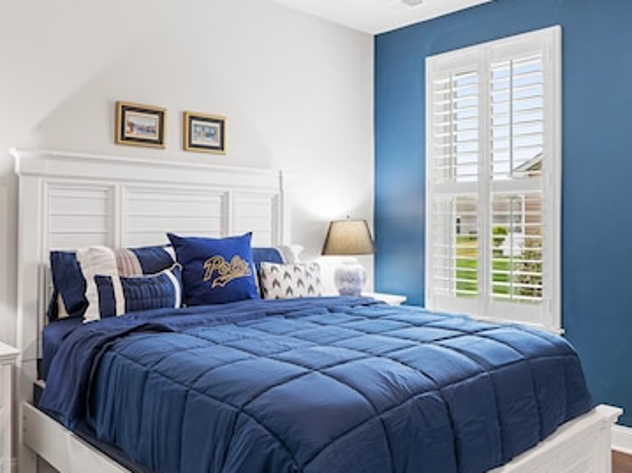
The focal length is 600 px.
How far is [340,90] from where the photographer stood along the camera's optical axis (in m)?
4.71

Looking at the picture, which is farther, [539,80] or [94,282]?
[539,80]

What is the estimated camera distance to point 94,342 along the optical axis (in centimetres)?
254

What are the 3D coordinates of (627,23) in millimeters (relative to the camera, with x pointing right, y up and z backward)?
(1816, 1242, -3334)

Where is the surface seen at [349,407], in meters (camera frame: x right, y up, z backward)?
(0.10, -0.47, -1.66)

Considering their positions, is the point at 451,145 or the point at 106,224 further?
the point at 451,145

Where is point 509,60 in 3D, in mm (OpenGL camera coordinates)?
(1306, 1186, -3928)

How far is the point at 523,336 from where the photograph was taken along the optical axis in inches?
94.6

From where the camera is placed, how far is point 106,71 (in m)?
3.50

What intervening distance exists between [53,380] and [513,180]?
9.50 feet

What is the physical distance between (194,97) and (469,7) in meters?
2.02

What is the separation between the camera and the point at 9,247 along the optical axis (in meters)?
3.18

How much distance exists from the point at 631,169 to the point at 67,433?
3191mm

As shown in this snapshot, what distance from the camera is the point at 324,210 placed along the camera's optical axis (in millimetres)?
4636

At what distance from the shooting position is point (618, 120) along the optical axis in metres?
3.38

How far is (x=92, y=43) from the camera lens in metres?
3.44

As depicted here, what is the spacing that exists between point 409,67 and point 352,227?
53.2 inches

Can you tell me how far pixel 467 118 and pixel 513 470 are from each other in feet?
9.18

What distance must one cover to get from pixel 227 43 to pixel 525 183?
2174mm

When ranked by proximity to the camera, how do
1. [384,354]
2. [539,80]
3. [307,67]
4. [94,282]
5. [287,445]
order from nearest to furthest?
[287,445]
[384,354]
[94,282]
[539,80]
[307,67]

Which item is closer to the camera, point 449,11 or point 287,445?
point 287,445

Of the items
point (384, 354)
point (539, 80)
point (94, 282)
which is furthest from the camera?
point (539, 80)

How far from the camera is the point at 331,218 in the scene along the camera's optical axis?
4.68m
